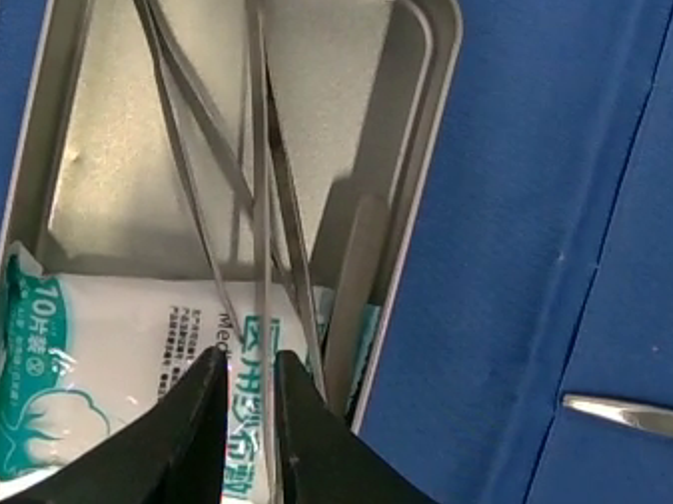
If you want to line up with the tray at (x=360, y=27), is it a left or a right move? right
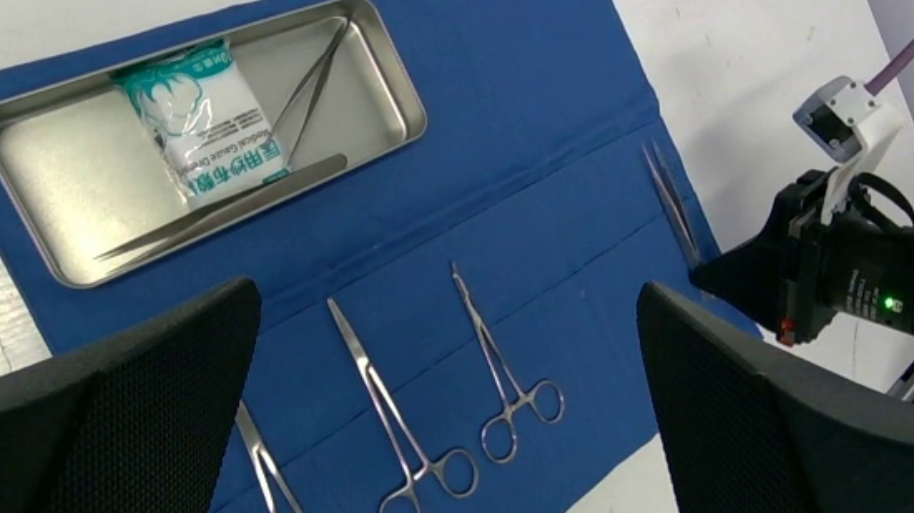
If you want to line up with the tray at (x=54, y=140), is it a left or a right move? left
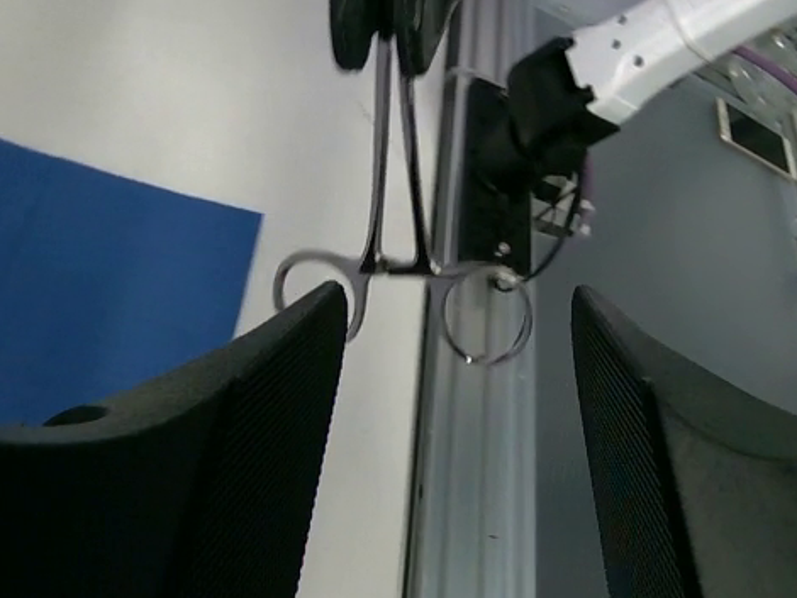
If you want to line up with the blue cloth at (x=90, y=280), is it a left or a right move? left
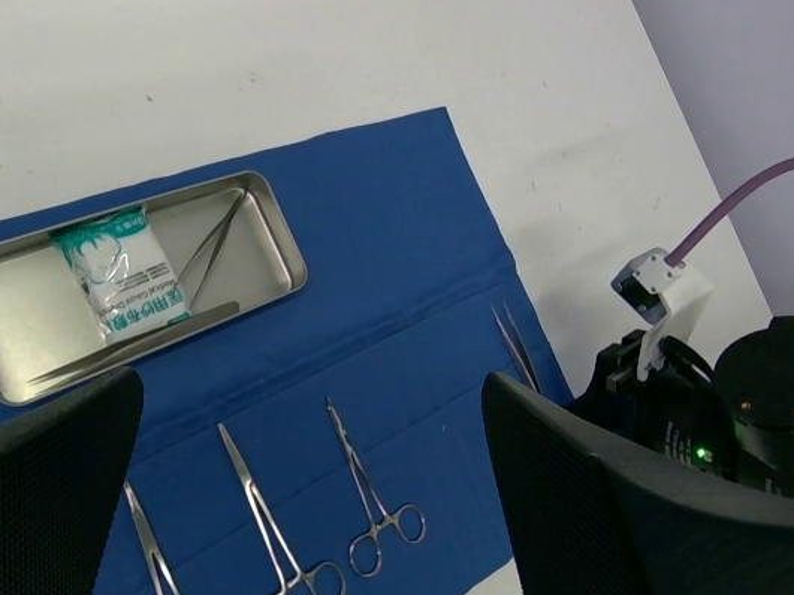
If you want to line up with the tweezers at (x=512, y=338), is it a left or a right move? right
